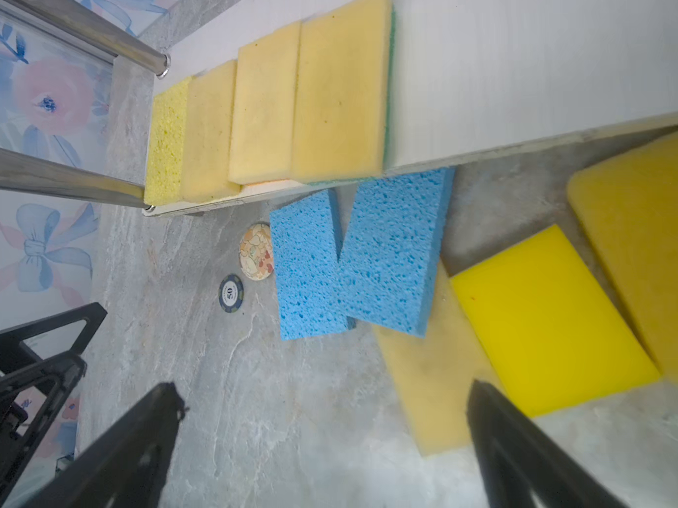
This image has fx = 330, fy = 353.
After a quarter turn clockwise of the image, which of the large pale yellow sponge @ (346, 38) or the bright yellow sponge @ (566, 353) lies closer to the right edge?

The large pale yellow sponge

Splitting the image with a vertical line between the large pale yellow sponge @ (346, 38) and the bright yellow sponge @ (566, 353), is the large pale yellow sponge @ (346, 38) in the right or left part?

Left

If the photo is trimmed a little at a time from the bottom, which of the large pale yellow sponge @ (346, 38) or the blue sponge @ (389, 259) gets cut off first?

The blue sponge

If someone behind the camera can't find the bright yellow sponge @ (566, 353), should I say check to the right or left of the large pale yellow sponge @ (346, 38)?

Right

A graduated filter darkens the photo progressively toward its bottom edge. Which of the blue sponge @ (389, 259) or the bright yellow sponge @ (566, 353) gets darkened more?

The bright yellow sponge

